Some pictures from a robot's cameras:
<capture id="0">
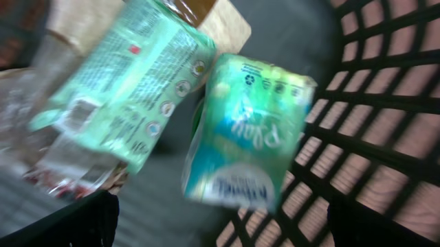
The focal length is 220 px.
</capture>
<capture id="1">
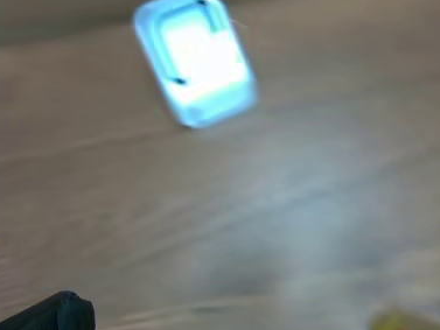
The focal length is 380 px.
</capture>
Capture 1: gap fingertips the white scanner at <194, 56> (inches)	14
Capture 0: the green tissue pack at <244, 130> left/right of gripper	right
